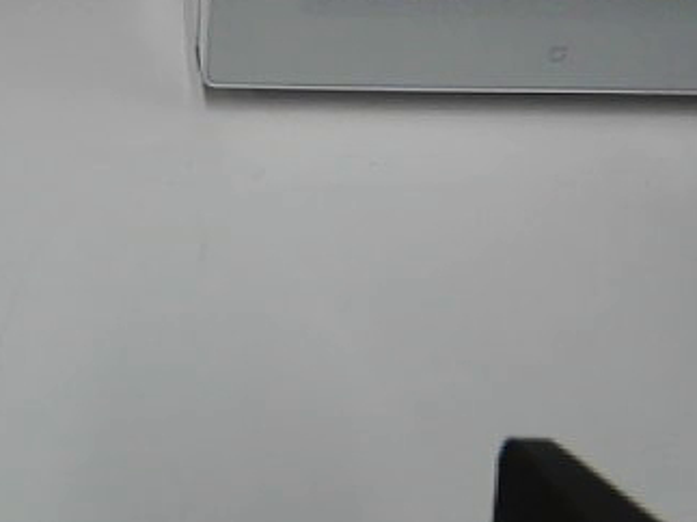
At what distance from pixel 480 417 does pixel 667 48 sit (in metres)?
0.23

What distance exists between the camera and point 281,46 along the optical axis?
1.713 feet

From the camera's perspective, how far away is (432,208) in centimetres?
51.7

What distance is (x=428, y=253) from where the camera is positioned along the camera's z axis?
496mm

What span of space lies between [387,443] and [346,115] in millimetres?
195

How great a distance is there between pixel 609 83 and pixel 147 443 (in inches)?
12.05

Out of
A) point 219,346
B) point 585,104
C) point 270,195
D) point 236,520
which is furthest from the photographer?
point 585,104

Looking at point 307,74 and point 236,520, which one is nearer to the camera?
point 236,520

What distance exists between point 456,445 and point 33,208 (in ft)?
0.73

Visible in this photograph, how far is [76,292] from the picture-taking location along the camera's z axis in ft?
1.51

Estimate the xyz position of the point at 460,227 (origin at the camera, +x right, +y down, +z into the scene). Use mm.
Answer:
(52, -16, 511)

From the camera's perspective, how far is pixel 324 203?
510 mm

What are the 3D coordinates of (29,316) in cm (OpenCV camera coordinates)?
(-13.8, 2.4, 45.0)

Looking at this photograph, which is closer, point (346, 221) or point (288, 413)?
point (288, 413)

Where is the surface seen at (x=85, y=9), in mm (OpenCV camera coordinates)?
(-149, -143, 595)

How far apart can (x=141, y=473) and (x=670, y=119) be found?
336 millimetres

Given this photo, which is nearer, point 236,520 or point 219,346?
point 236,520

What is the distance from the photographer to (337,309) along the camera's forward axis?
18.57 inches

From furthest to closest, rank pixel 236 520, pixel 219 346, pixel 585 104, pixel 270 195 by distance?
1. pixel 585 104
2. pixel 270 195
3. pixel 219 346
4. pixel 236 520

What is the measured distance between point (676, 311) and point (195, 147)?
0.24 m

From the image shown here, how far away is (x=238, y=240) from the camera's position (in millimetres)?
492

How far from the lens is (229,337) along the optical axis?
0.46 m

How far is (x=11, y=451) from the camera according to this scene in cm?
40.6
